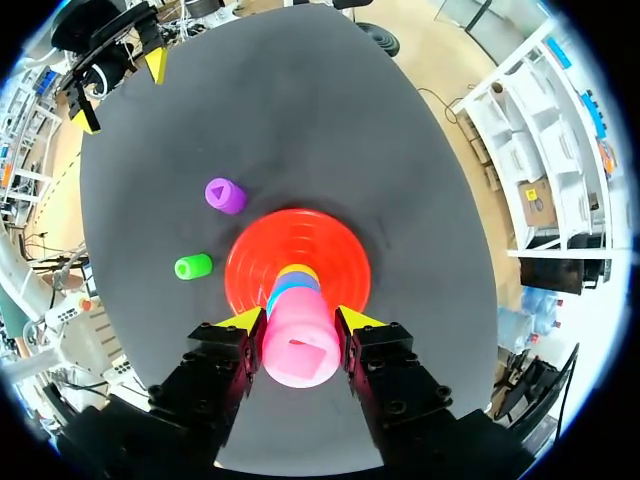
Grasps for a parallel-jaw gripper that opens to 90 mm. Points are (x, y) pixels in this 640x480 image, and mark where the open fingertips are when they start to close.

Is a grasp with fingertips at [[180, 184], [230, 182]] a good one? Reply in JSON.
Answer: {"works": false, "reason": "finger_hits_object"}

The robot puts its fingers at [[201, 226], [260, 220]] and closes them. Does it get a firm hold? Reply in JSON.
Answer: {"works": false, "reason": "slips"}

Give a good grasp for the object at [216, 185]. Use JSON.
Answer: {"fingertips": [[218, 218], [241, 178]]}

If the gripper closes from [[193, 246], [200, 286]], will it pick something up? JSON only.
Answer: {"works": true}

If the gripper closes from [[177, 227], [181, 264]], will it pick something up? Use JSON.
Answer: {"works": false, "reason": "slips"}

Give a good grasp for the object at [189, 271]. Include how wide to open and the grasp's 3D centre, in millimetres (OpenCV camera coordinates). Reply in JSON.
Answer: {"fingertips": [[192, 247], [201, 284]], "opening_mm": 45, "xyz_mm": [-131, 38, 223]}

